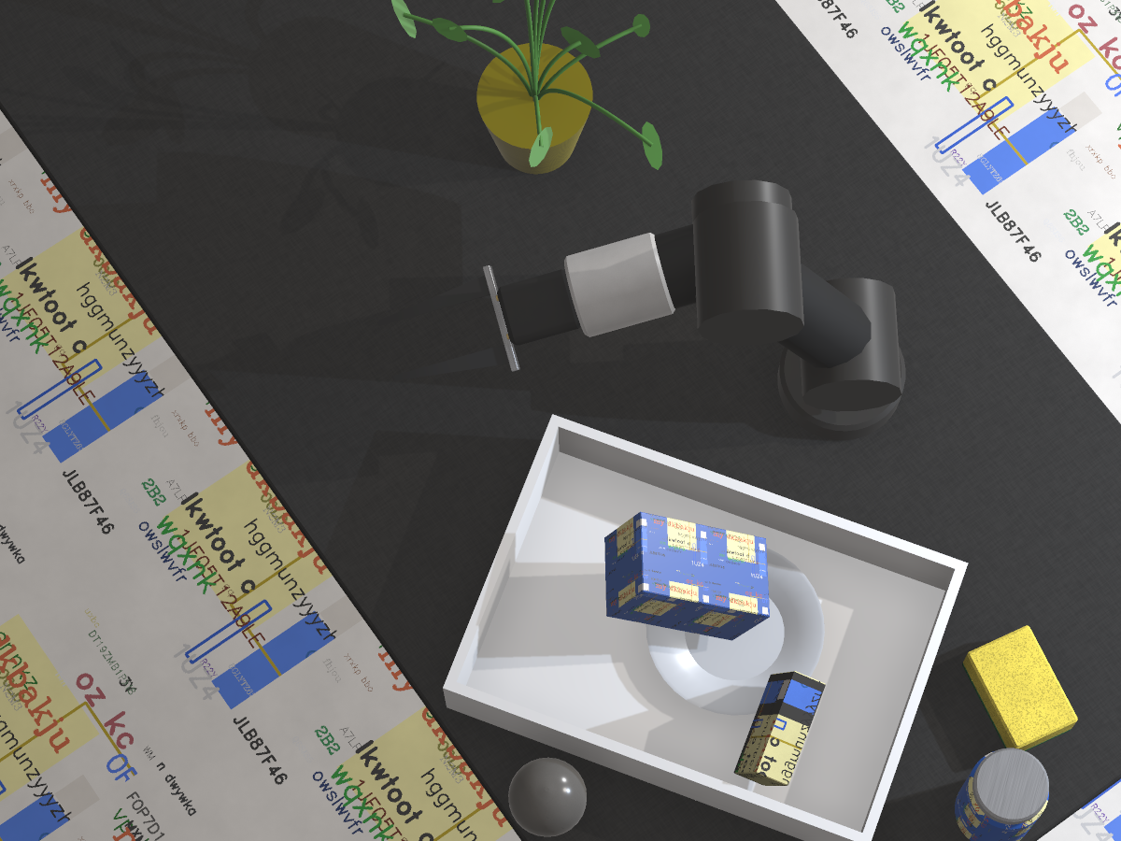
1. Is the camera closer to the box at <779, 729> than to the point at <293, 742>?
[1] No
[2] Yes
[2]
2. what is distance of the ball at <547, 797> to the camera
[1] 1.15 metres
[2] 2.47 metres
[2]
3. Kindly provide the distance between the box at <779, 729> and the ball at <547, 797>.
[1] 0.11 metres
[2] 0.20 metres
[2]
4. Does the point at <432, 368> or the point at <1079, 827> sit farther from the camera?
[1] the point at <432, 368>
[2] the point at <1079, 827>
[2]
5. How far does the jar at <1002, 796> lie from the point of view of this shot?
[1] 0.78 metres
[2] 1.37 metres
[3] 2.41 metres
[3]
6. The point at <892, 596>: less than 6 metres from camera?
[1] Yes
[2] No
[1]
7. Looking at this photo, what's the depth of the point at <769, 31>?
[1] 1.69 metres
[2] 2.76 metres
[3] 4.51 metres
[2]
